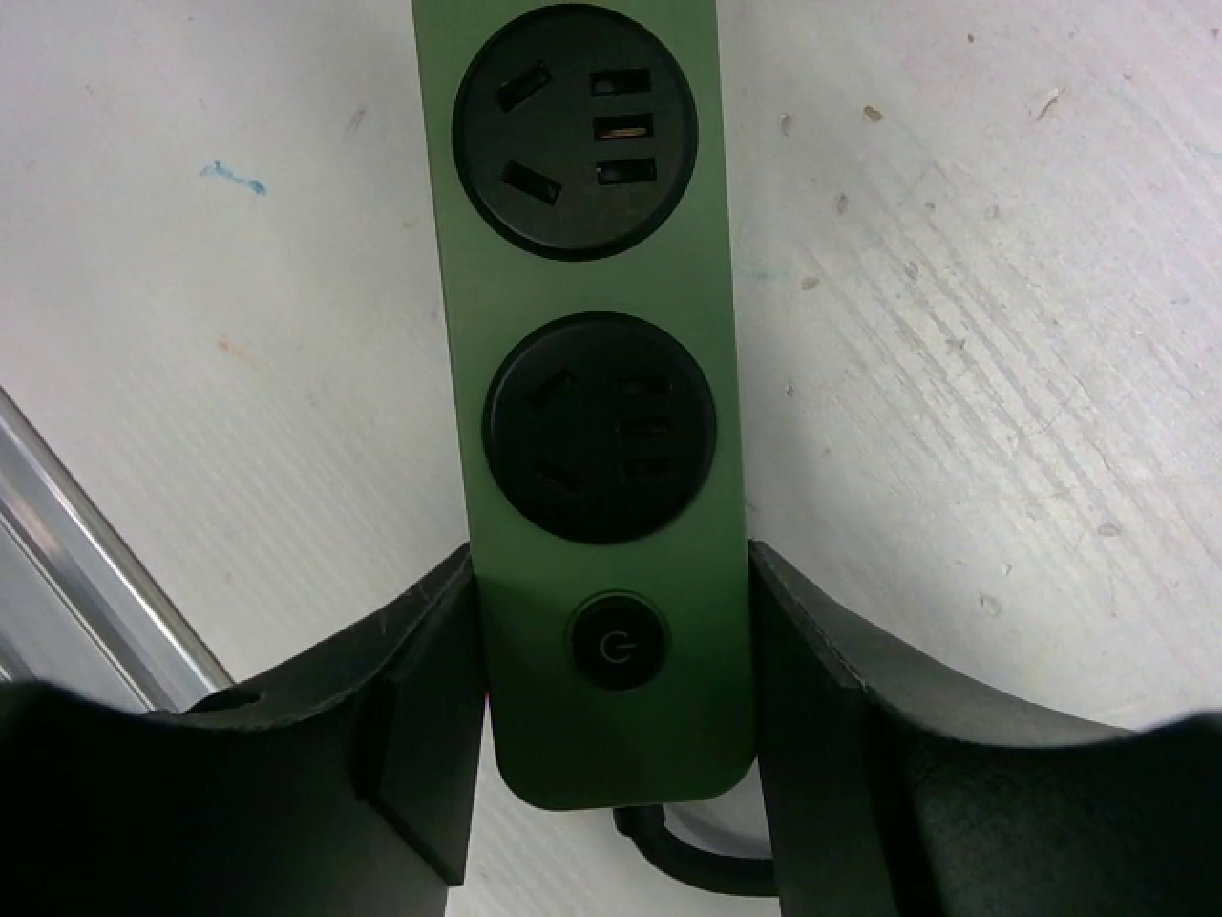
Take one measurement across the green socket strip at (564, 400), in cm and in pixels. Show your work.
Real span ~ 4.4 cm
Edges: (457, 407), (735, 390)
Span in the image = sqrt((735 - 457)**2 + (407 - 390)**2) = 279 px
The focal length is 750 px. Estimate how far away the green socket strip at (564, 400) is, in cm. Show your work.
Depth = focal length * real span / span in the image = 750 * 4.4 / 279 = 11.8 cm
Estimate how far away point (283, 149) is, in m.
0.16
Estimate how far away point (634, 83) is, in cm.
10.8
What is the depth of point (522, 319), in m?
0.12
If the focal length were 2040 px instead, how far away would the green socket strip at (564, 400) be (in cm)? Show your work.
Depth = focal length * real span / span in the image = 2040 * 4.4 / 279 = 32.2 cm
